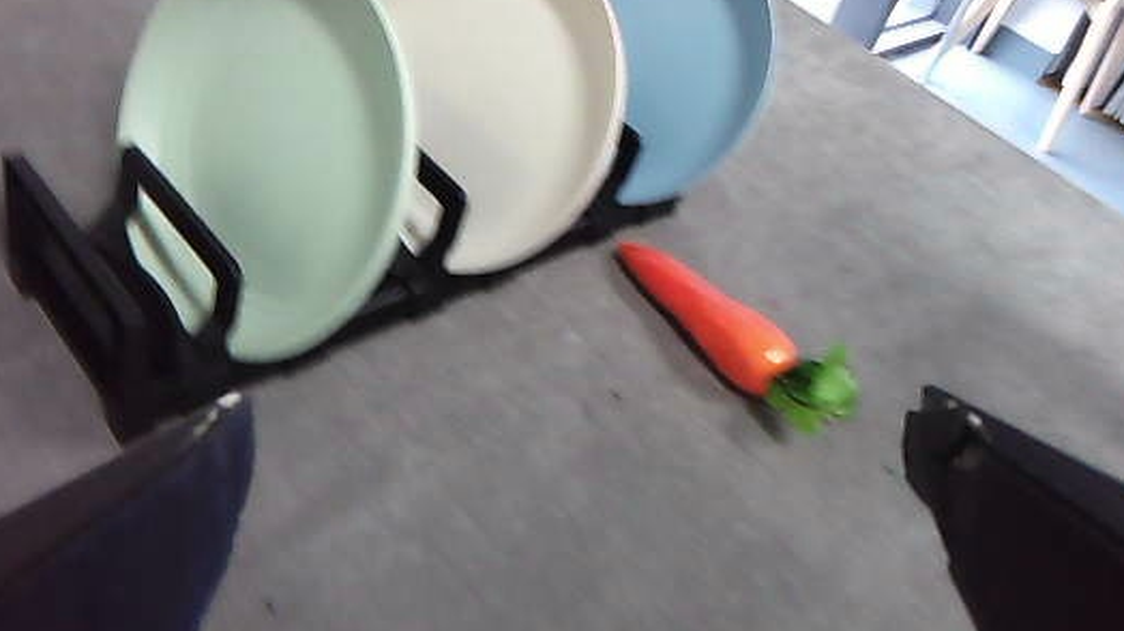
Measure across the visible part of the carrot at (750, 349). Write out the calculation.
Actual size ≈ 14.4 cm
Opposite edges: (646, 294), (854, 405)
Apparent size = √((854 - 646)² + (405 - 294)²) = 236 px
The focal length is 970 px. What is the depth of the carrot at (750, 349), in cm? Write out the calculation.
Distance = focal length · actual size / apparent size = 970 · 14.4 / 236 = 59.2 cm
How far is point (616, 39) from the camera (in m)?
0.515
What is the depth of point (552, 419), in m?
0.522
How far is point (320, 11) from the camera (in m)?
0.477
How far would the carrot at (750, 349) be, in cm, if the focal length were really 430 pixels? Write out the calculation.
Distance = focal length · actual size / apparent size = 430 · 14.4 / 236 = 26.2 cm
